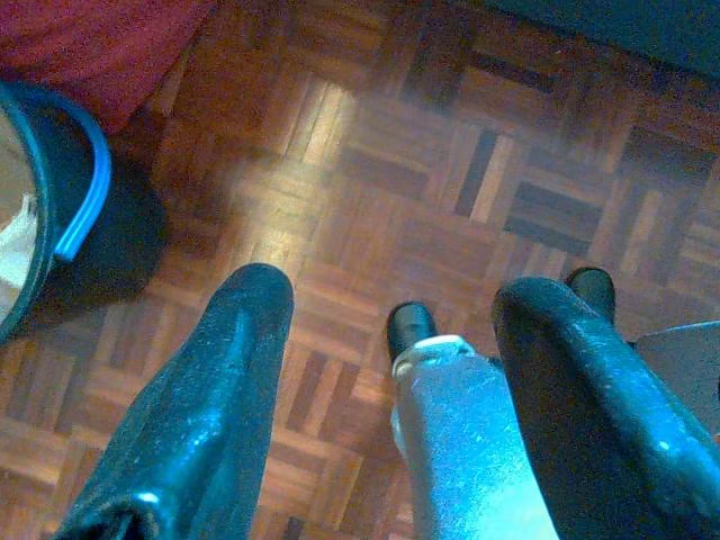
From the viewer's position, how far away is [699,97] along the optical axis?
624mm

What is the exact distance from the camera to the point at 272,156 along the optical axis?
64.5 centimetres

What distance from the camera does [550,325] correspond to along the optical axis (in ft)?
0.251

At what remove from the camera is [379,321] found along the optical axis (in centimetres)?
65.3

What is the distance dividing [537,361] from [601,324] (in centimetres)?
1.3

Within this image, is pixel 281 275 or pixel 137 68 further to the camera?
pixel 137 68

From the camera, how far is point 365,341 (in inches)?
25.78

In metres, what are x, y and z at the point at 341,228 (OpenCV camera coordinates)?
(-0.029, -0.058, 0.650)

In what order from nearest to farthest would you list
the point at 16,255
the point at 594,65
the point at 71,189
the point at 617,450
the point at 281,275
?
the point at 617,450 < the point at 281,275 < the point at 71,189 < the point at 16,255 < the point at 594,65

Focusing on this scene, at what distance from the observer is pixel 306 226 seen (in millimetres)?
650

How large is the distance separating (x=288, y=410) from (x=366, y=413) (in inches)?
4.46

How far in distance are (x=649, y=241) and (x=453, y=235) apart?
11.00 inches

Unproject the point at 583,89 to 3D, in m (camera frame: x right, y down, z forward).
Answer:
(0.311, -0.253, 0.629)

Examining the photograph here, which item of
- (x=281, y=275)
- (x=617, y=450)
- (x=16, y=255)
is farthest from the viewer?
(x=16, y=255)

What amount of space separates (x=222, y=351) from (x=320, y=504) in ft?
2.274

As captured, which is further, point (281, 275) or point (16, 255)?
point (16, 255)

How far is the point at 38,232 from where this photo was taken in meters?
0.358

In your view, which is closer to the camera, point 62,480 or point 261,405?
point 261,405

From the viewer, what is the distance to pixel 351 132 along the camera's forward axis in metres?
0.642

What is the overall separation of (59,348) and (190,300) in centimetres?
20.8

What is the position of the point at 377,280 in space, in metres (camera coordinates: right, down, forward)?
(0.023, 0.016, 0.651)

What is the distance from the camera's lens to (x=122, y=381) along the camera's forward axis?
0.662 metres

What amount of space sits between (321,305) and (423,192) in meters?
0.217
